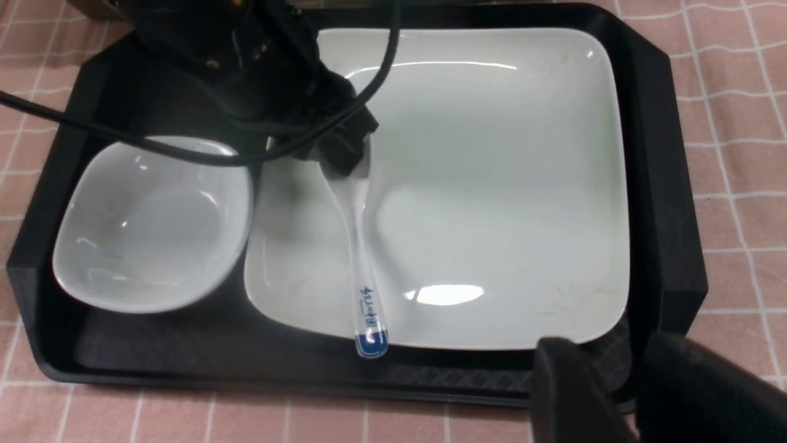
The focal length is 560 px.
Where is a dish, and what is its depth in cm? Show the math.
Pixel: (154, 232)
Edges: (63, 216), (241, 251)
Size in the image = sqrt((241 - 63)^2 + (251 - 216)^2) = 181 px
True size ≈ 11.8 cm
Depth = focal length * true size / size in the image = 560 * 11.8 / 181 = 36.5 cm
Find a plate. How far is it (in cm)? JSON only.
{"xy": [495, 213], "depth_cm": 37.2}
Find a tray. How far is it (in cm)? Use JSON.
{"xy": [206, 346], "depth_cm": 35.8}
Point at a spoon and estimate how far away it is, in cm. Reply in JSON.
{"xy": [348, 188], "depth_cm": 37.2}
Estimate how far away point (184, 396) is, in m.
0.35
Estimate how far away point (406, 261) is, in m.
0.36
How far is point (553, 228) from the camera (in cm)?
36.3
